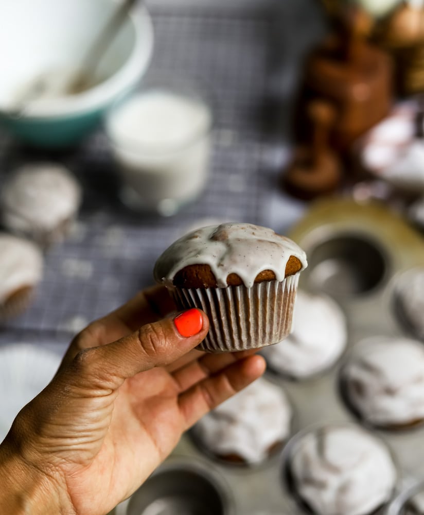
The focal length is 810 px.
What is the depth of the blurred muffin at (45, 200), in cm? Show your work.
Opposite edges: (41, 163), (42, 246)
True span ≈ 7.0 cm
Apparent span = √((42 - 41)² + (246 - 163)²) = 83 px
Distance = focal length × true span / apparent span = 810 × 7.0 / 83 = 68.3 cm
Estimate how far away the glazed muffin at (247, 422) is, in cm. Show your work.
Opposite edges: (204, 452), (286, 396)
True span ≈ 6.8 cm
Apparent span = √((286 - 204)² + (452 - 396)²) = 99 px
Distance = focal length × true span / apparent span = 810 × 6.8 / 99 = 55.6 cm
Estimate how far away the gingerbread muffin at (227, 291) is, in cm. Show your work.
Opposite edges: (154, 265), (307, 265)
True span ≈ 7.8 cm
Apparent span = 307 - 154 = 153 px
Distance = focal length × true span / apparent span = 810 × 7.8 / 153 = 41.3 cm
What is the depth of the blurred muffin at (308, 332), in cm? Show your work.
Opposite edges: (330, 297), (282, 375)
True span ≈ 6.6 cm
Apparent span = √((330 - 282)² + (375 - 297)²) = 92 px
Distance = focal length × true span / apparent span = 810 × 6.6 / 92 = 58.1 cm
